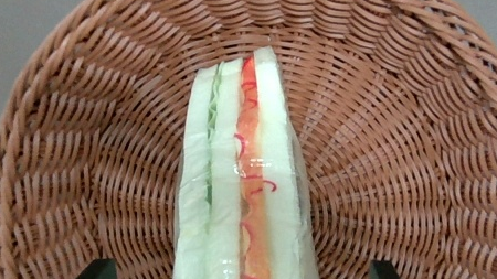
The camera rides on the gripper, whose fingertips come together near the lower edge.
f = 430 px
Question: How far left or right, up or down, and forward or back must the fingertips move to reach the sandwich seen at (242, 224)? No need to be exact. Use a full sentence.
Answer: Move the gripper 2 millimetres left, 15 millimetres up and 5 millimetres forward.

